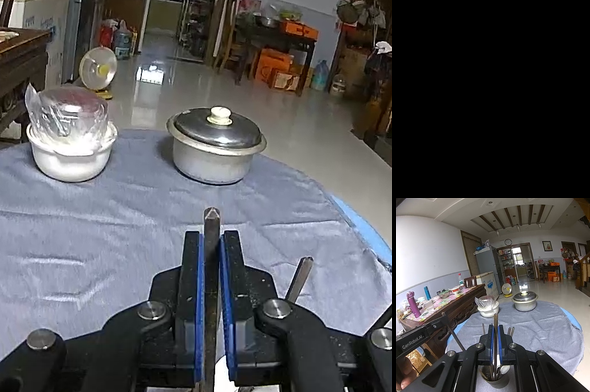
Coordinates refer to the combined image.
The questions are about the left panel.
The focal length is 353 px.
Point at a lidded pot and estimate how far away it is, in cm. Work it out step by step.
Pixel: (215, 147)
Opposite edges: (172, 148), (266, 143)
Size in pixels = √((266 - 172)² + (148 - 143)²) = 94 px
Actual size ≈ 20.3 cm
Distance = focal length · actual size / size in pixels = 353 · 20.3 / 94 = 76.2 cm
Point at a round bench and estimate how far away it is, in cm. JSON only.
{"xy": [92, 250], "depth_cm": 50.1}
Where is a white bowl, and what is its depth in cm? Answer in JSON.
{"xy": [72, 153], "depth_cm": 59.8}
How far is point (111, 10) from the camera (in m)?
4.401
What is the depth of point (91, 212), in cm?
58.5
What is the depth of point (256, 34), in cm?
430.3
